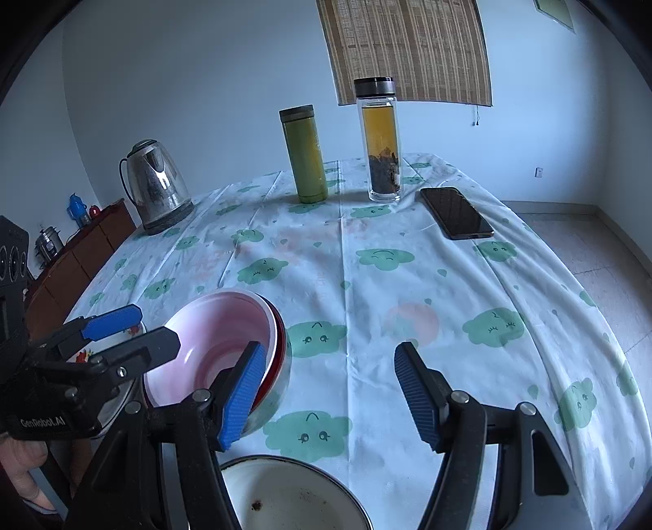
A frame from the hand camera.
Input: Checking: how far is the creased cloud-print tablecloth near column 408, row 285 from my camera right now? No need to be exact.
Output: 26 centimetres
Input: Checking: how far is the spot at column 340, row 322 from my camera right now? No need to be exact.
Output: 24 centimetres
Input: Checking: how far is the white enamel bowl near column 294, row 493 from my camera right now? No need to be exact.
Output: 12 centimetres
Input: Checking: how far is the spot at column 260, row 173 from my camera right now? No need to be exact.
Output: 169 centimetres
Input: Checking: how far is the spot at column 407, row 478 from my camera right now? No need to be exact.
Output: 12 centimetres
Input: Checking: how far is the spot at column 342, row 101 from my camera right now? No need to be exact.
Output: 139 centimetres
